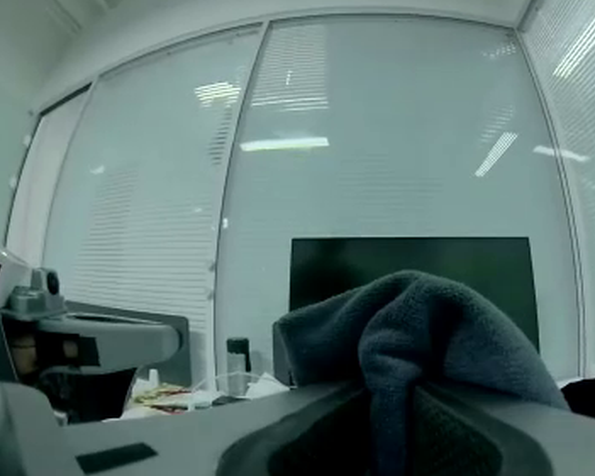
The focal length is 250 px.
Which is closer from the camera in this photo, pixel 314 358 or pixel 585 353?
pixel 314 358

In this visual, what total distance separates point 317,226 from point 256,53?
2.989 feet

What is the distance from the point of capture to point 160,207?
1070 mm

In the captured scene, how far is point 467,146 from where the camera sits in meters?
0.748

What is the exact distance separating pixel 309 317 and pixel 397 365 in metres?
0.047

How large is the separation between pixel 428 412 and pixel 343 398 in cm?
3.0

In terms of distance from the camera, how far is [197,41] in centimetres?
131.3

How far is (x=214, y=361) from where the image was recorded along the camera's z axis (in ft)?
2.772

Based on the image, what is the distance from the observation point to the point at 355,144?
873mm

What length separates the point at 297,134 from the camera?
95.0 centimetres

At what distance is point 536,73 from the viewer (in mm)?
695

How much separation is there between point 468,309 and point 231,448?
83 mm

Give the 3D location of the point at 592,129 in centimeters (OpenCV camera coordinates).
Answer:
(91.6, -39.6, 43.8)

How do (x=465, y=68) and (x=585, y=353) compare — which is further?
(x=465, y=68)

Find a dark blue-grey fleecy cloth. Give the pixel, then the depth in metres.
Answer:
[422, 326], 0.081 metres

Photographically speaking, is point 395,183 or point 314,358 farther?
point 395,183

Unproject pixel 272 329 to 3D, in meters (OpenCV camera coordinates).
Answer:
(-0.090, 0.289, 0.820)

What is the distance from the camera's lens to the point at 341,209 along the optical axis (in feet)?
2.739
